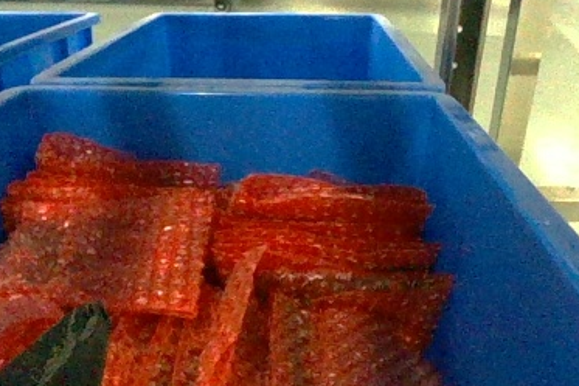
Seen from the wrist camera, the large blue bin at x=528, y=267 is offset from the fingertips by 87 mm right.
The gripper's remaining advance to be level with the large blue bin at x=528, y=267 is 140 mm.
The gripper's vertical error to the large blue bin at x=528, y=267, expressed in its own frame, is 94 mm down.
